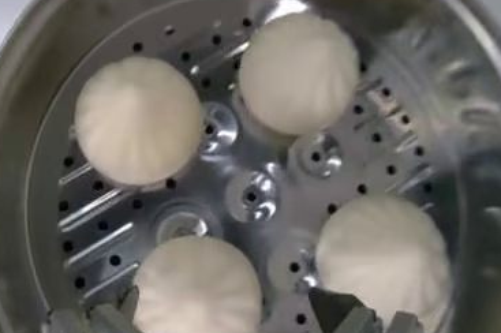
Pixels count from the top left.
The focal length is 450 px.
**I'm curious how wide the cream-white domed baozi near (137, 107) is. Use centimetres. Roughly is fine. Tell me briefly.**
The true width of the cream-white domed baozi near (137, 107) is 7 cm.

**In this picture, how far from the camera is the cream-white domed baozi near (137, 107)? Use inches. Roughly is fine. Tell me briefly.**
In this image, the depth of the cream-white domed baozi near (137, 107) is roughly 10 in.

